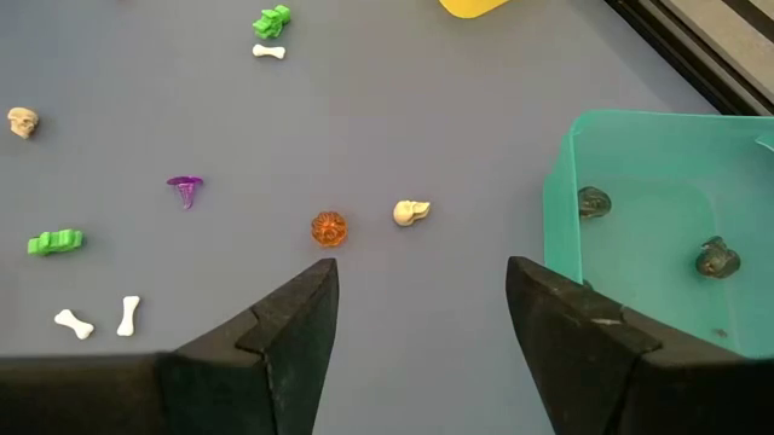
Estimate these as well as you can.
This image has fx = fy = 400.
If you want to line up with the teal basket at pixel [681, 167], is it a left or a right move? Confirmed: right.
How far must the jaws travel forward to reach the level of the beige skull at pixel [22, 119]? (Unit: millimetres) That'd be 204 mm.
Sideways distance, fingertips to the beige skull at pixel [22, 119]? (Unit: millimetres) Approximately 284 mm left.
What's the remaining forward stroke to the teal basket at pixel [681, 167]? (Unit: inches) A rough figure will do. The teal basket at pixel [681, 167]: 6 in.
